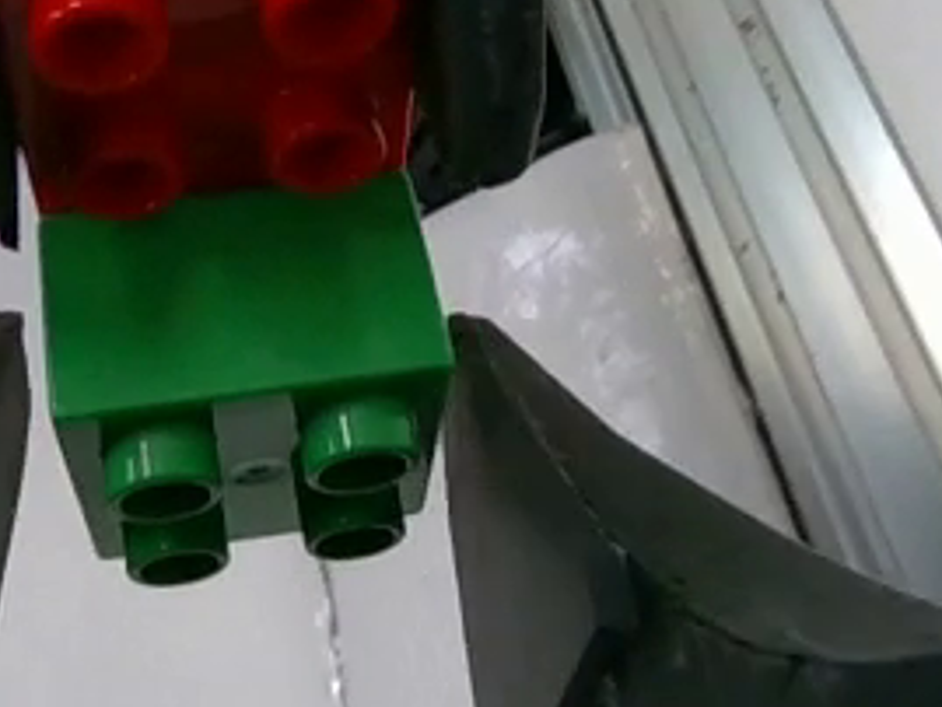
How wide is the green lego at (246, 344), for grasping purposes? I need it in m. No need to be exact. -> Approx. 0.03m
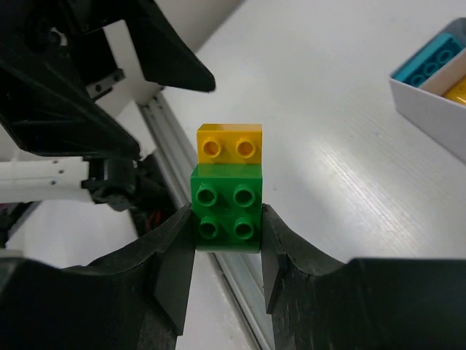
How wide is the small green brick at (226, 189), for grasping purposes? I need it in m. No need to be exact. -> Approx. 0.03m
